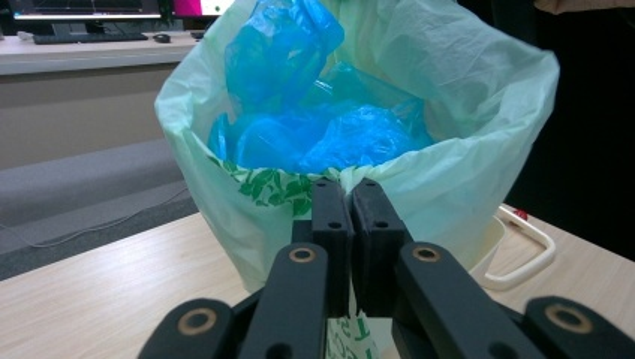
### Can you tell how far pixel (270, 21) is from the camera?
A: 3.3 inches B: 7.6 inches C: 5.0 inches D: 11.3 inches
B

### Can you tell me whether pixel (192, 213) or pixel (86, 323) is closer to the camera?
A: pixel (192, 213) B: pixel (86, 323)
B

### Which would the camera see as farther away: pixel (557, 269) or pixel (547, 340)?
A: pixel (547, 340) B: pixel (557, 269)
B

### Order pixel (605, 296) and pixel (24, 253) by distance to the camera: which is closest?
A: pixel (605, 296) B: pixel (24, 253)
A

